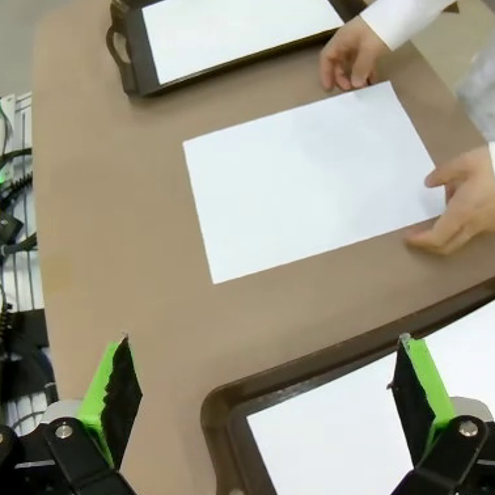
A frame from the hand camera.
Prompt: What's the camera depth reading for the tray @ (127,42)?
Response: 736 mm

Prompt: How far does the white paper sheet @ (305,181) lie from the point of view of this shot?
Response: 571 mm

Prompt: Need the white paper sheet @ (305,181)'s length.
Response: 293 mm

